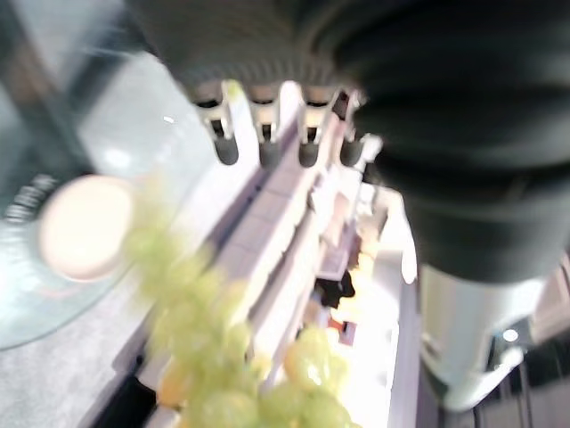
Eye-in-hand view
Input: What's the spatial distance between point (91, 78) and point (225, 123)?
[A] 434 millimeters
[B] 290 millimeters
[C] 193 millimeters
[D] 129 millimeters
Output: [A] 434 millimeters
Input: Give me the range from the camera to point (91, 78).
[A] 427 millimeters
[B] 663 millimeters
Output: [A] 427 millimeters
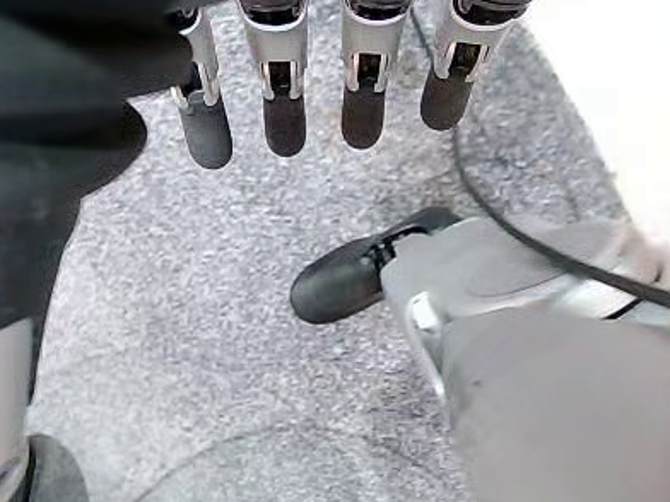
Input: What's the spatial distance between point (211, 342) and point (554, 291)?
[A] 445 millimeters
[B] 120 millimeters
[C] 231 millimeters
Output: [A] 445 millimeters
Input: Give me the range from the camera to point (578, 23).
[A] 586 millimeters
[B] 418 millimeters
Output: [A] 586 millimeters
